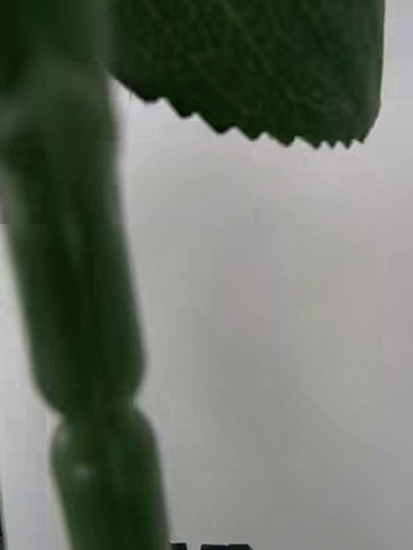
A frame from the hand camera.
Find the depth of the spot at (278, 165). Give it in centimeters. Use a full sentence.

Measured from the camera, the spot at (278, 165) is 29.8 cm away.

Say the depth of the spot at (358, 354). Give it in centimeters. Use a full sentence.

From the lens, the spot at (358, 354) is about 21.0 cm away.

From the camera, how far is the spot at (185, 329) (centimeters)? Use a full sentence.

Seen from the camera, the spot at (185, 329) lies at a depth of 30.7 cm.

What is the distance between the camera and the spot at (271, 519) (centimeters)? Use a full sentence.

The distance between the camera and the spot at (271, 519) comes out to 21.0 cm.

